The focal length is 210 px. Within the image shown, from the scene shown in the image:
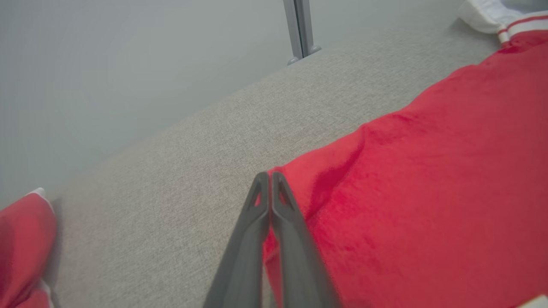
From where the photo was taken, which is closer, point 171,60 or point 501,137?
point 501,137

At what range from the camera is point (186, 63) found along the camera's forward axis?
17.79 inches

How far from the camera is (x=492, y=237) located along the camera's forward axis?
0.087m

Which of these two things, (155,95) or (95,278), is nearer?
(95,278)

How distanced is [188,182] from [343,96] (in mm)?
151

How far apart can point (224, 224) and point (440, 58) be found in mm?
232

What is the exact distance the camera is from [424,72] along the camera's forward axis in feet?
0.582

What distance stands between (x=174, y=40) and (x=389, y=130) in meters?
0.455

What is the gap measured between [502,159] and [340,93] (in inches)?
4.79

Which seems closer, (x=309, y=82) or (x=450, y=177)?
(x=450, y=177)

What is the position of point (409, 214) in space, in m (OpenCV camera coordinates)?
(0.067, 0.027, 0.103)

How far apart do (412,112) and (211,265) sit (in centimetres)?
15.7

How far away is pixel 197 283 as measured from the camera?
0.112m

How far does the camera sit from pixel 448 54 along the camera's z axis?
0.187 metres

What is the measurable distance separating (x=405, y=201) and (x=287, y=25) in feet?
1.739

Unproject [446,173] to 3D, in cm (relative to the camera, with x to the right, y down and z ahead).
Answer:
(9.3, 0.7, 11.1)

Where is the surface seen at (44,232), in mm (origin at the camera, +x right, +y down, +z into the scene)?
(-185, 57, 157)

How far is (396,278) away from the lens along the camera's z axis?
0.289ft

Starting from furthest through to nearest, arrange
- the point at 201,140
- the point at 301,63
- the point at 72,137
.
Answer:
the point at 72,137
the point at 301,63
the point at 201,140

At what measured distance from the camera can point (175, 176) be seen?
0.581 ft

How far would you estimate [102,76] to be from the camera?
396mm

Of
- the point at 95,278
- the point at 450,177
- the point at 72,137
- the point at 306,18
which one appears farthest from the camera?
the point at 306,18

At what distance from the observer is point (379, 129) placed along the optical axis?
0.136 m
